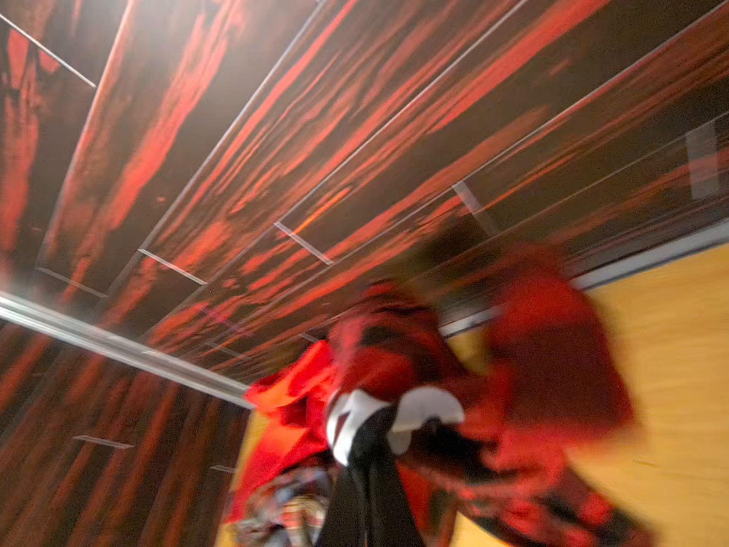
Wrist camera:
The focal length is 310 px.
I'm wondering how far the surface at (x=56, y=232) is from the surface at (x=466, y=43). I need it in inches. 25.3 inches.
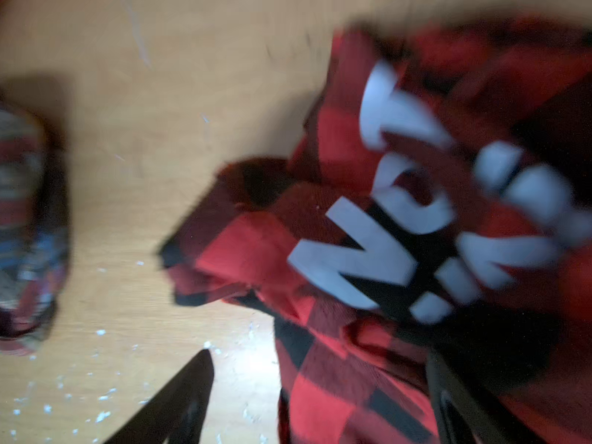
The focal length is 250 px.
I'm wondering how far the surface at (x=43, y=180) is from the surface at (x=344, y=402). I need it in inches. 11.2 inches.
